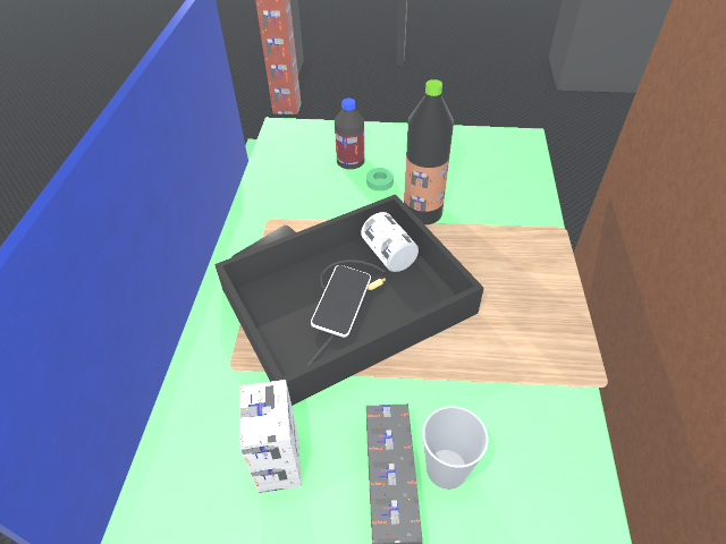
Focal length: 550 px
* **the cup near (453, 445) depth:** 84.9 cm.
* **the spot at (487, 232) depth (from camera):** 118.7 cm.
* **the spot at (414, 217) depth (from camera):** 111.4 cm.
